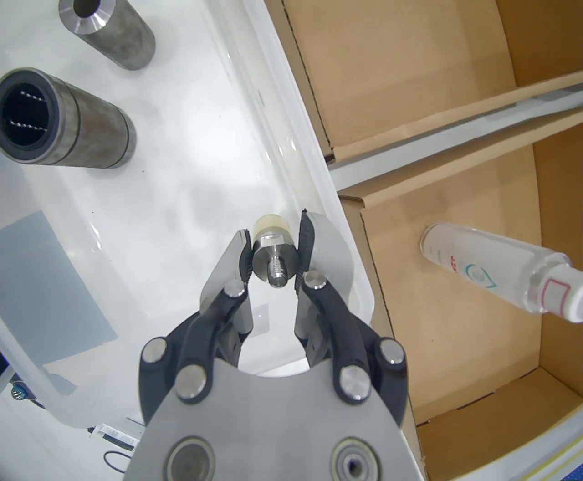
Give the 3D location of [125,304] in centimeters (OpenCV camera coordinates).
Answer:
(-15.2, 7.1, 20.7)

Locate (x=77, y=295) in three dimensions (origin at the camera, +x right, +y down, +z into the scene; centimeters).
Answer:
(-19.9, 6.4, 20.3)

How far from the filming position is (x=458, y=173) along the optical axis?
7.41 inches

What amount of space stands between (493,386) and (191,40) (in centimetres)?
49.7

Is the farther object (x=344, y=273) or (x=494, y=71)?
(x=494, y=71)

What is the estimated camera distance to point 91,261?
0.196 meters

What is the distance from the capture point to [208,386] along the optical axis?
55 mm

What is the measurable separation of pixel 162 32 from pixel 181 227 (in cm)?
15.4

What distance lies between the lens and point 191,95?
170 millimetres

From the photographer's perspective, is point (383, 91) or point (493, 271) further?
point (383, 91)

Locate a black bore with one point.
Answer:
(63, 125)

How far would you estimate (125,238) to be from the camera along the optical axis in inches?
7.59

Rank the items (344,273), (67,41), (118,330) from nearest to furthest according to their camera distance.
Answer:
(344,273) → (67,41) → (118,330)

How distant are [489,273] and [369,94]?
158 millimetres

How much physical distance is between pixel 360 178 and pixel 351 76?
80mm

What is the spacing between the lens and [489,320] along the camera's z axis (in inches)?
8.87

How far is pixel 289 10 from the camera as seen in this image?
0.156 m

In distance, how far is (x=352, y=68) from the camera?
0.166 meters

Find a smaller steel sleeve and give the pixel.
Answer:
(111, 31)

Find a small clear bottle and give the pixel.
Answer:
[496, 270]

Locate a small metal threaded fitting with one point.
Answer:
(270,254)
